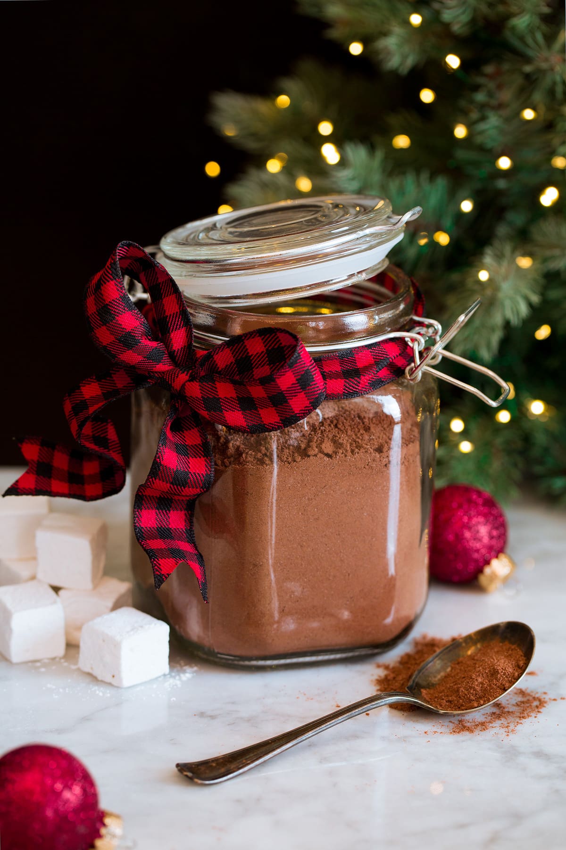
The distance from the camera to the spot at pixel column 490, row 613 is 54 cm.
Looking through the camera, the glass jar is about 47 cm away.
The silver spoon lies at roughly 45 cm from the camera.
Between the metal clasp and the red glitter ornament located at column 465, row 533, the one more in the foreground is the metal clasp.
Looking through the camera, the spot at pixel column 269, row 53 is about 70 cm away.
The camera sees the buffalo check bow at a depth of 46 cm.
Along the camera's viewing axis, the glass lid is 46 cm out.
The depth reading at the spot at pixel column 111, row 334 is 46 cm.
